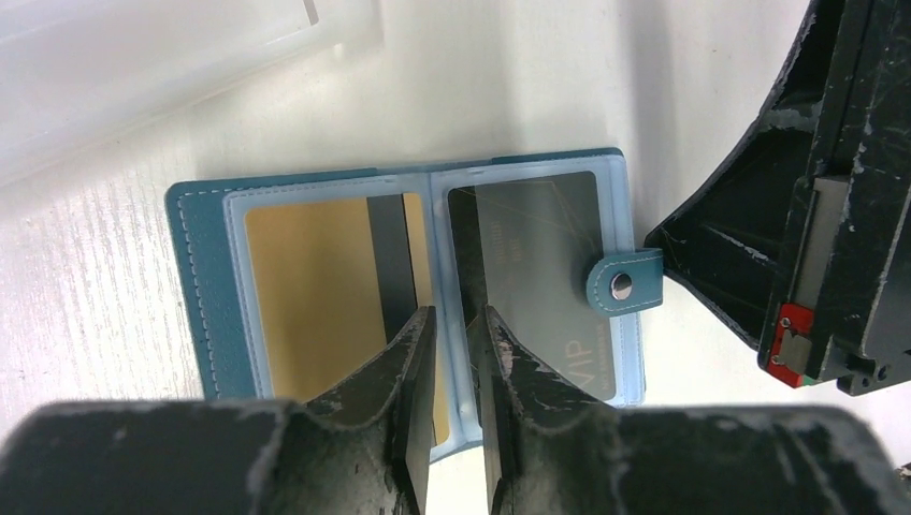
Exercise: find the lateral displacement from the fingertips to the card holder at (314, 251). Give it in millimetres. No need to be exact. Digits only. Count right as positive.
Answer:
-44
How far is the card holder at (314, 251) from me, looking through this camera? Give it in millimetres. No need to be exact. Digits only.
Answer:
143
